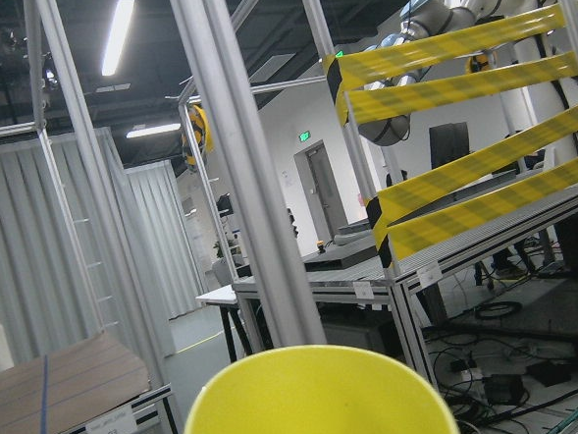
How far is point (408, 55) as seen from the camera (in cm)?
132.3

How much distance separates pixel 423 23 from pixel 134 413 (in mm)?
1465

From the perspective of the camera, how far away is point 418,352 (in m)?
1.151

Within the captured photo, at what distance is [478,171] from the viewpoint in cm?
139.7

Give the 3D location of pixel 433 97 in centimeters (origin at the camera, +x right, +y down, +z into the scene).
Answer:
(42.5, -35.2, 135.2)

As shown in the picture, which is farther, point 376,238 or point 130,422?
point 376,238

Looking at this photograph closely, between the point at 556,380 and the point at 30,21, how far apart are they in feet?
6.817

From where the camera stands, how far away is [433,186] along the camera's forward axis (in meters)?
1.304

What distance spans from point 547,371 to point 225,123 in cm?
192.8

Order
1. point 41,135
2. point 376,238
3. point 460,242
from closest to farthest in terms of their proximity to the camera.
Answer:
point 376,238, point 460,242, point 41,135

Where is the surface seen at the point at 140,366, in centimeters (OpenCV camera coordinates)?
(-35.2, 35.6, 107.4)

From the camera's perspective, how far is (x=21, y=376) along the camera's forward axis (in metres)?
1.465

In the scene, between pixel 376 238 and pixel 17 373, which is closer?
pixel 376 238

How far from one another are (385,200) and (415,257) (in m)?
0.224

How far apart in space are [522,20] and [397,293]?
1.124 meters

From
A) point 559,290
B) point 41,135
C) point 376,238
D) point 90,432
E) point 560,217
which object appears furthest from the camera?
point 559,290

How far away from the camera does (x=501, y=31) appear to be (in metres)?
1.540

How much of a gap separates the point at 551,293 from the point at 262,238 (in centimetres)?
280.5

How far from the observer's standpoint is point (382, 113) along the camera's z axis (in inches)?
49.29

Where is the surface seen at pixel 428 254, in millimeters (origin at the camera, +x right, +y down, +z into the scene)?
(402, 109, 1321)

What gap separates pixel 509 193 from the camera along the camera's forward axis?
145.3 centimetres

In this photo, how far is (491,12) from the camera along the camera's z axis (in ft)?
5.571

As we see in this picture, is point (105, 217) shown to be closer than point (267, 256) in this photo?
No
